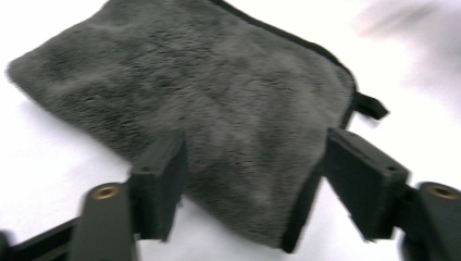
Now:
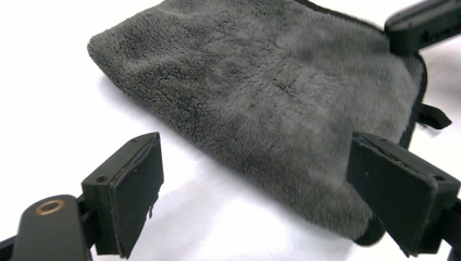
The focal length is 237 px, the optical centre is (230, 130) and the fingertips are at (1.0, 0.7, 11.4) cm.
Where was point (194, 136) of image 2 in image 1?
[122, 156]
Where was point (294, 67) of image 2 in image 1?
[228, 75]
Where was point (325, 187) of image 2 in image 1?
[248, 202]
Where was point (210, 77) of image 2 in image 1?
[138, 93]
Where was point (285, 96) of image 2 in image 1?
[216, 105]
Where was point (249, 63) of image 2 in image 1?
[181, 74]
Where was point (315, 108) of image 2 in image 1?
[247, 116]
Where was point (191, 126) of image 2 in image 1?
[118, 146]
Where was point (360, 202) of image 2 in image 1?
[281, 214]
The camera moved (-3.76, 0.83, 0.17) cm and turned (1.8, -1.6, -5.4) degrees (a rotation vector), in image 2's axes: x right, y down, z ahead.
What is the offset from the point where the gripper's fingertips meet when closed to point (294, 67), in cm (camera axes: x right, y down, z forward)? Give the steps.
Match in image 1: (228, 75)
Lens distortion: small
With the camera's turn undone = (228, 75) rotated by (-1.8, 1.6, 5.4) degrees = (239, 83)
Disparity in x = 239 - 294 = -55 px
Pixels from centre = 239 - 230 = 9 px
Depth = (focal length × move right - pixels from centre × move ahead) / disparity = (237 × (-3.76) - 9 × 0.17) / (-55) = (-891.12 - 1.53) / (-55) = -892.65 / (-55) = 16.2 cm
Right of the camera = (x - centre x) × depth / focal length = (294 - 230) × 16.2 / 237 = 4.4 cm
Down from the camera = (y - centre y) × depth / focal length = (67 - 130) × 16.2 / 237 = -4.3 cm
Offset = (right, down, depth) - fingertips = (4.4, -4.3, 16.2) - (1.0, 0.7, 11.4) = (3.4, -5.0, 4.8) cm
Would closing now pinch that exact spot? no
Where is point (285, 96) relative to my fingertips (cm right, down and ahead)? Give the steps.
Match in image 1: (216, 105)
Lens distortion: small
With the camera's turn undone = (216, 105) rotated by (-1.8, 1.6, 5.4) degrees = (225, 112)
Disparity in x = 225 - 285 = -60 px
Pixels from centre = 225 - 230 = -5 px
Depth = (focal length × move right - pixels from centre × move ahead) / disparity = (237 × (-3.76) - (-5) × 0.17) / (-60) = (-891.12 - (-0.85)) / (-60) = -890.27 / (-60) = 14.8 cm
Right of the camera = (x - centre x) × depth / focal length = (285 - 230) × 14.8 / 237 = 3.4 cm
Down from the camera = (y - centre y) × depth / focal length = (96 - 130) × 14.8 / 237 = -2.1 cm
Offset = (right, down, depth) - fingertips = (3.4, -2.1, 14.8) - (1.0, 0.7, 11.4) = (2.4, -2.8, 3.4) cm
Would closing now pinch that exact spot? no
